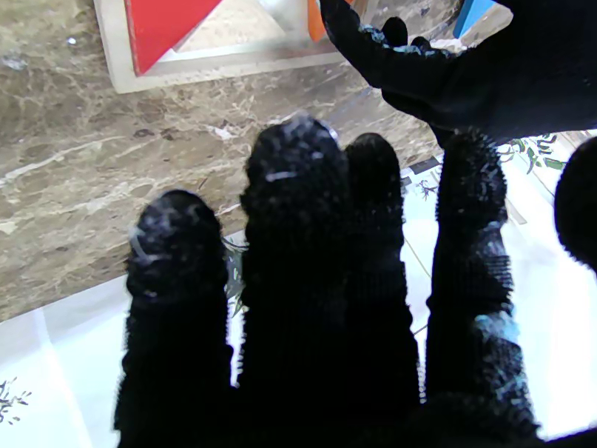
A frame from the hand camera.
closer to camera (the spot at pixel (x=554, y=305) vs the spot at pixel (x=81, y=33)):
spot at pixel (x=81, y=33)
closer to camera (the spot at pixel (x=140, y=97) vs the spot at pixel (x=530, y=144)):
spot at pixel (x=140, y=97)
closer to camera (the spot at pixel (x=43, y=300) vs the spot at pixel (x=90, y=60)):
spot at pixel (x=90, y=60)
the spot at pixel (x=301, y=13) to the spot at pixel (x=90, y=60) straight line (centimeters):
12.0
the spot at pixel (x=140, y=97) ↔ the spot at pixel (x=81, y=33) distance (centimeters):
5.4
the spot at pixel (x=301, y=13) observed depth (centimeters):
24.6
